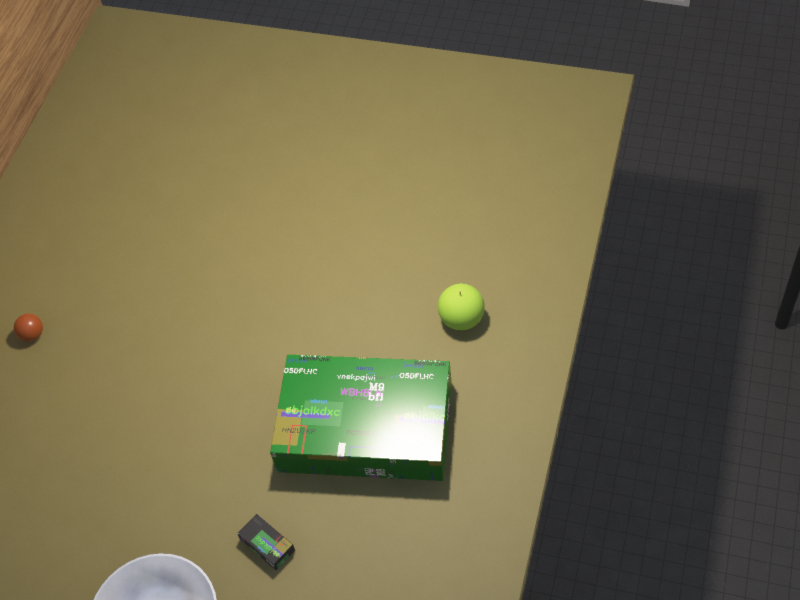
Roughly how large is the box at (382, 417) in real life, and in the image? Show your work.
Actual size ≈ 23.5 cm
Edge pixels: (277, 412), (447, 421)
Apparent size = √((447 - 277)² + (421 - 412)²) = 170 px
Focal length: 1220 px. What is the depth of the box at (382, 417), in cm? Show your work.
Distance = focal length × actual size / apparent size = 1220 × 23.5 / 170 = 168.6 cm
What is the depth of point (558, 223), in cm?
190.2
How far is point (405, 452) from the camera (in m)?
1.63
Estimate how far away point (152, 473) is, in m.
1.72
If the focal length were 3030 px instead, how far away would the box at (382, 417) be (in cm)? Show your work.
Distance = focal length × actual size / apparent size = 3030 × 23.5 / 170 = 418.9 cm
